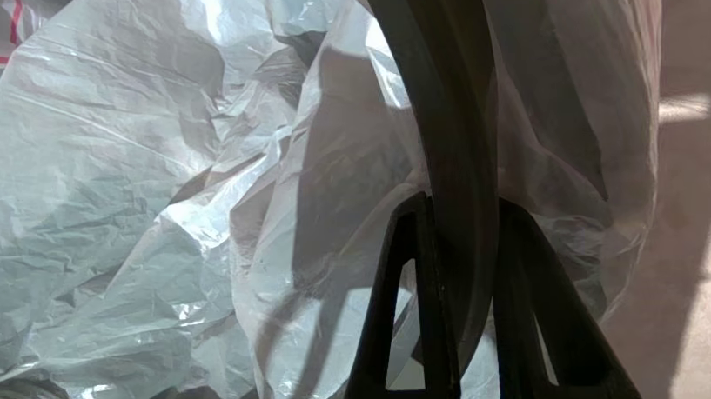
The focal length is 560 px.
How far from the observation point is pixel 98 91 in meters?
0.208

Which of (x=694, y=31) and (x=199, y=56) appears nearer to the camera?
(x=199, y=56)

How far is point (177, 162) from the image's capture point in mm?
220

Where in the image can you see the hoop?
[436,95]

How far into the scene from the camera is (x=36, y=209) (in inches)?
7.80

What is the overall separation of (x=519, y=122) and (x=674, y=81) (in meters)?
0.299

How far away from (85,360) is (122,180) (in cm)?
6.4

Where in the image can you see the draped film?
(609, 209)

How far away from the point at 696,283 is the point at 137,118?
1.386ft

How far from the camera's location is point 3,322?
0.195 metres

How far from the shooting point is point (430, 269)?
0.347 ft

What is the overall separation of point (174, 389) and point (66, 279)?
0.174ft

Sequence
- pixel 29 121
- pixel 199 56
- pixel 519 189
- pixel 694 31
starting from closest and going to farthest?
pixel 519 189, pixel 29 121, pixel 199 56, pixel 694 31

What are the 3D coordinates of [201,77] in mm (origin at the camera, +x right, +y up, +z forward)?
(-58, 46, 225)

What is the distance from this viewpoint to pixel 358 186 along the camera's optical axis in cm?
13.9

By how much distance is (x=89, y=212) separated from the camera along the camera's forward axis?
0.208 metres

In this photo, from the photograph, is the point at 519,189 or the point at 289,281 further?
the point at 289,281

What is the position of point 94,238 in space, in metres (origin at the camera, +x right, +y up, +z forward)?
(-0.091, -0.014, 0.209)

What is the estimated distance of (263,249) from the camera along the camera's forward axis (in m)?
0.155
